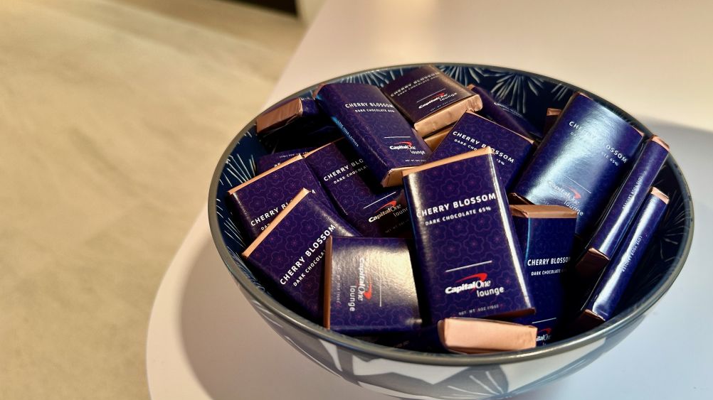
Question: Quick one: is the purple chocolate wrapper near (465, 240) under 3 inches wide? Return a boolean.
Answer: true

Question: I wonder which is bigger, the purple chocolate wrapper near (465, 240) or the bowl rim.
Answer: I think the bowl rim.

Question: What's the real length of the pile of chocolate bars, longest dimension?
Answer: I'd put the pile of chocolate bars at 6.6 inches.

